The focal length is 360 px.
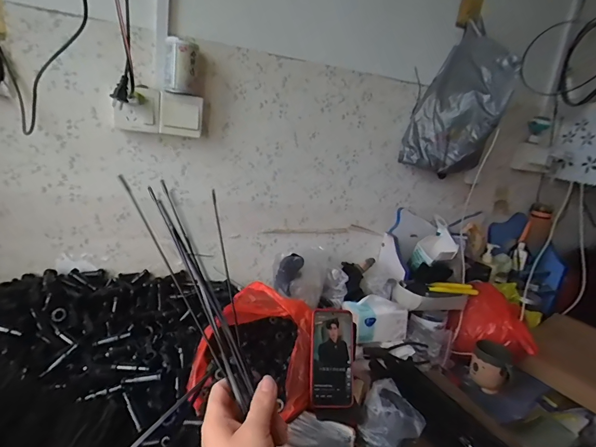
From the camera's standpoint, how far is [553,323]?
107.5cm

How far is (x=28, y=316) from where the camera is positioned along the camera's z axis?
2.183 ft

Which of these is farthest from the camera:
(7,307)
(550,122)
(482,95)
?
(550,122)

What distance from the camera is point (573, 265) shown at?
130.7cm

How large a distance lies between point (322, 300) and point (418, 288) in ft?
0.832

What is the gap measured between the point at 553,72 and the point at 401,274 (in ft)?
2.389

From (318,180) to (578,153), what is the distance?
0.907 metres

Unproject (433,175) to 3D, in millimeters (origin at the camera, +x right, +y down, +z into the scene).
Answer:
(406, -144, 1065)

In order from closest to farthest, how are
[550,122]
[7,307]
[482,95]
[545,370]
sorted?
[7,307] < [482,95] < [545,370] < [550,122]

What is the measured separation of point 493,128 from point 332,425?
29.61 inches

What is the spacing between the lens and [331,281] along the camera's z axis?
92.8 cm

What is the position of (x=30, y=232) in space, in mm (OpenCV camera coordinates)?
(-572, 19, 762)

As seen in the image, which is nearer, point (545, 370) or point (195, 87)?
point (195, 87)

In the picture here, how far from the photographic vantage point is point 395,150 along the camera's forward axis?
1007mm

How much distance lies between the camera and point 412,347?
872 millimetres

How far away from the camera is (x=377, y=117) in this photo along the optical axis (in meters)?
0.952

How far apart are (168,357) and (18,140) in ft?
1.709

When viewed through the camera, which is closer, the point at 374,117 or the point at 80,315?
the point at 80,315

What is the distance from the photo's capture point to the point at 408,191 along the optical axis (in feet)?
3.528

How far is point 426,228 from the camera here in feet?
3.733

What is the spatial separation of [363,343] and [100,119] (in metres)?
0.768

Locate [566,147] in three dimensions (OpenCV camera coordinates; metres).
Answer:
(0.891, -0.253, 1.180)

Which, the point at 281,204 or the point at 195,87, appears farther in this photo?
the point at 281,204
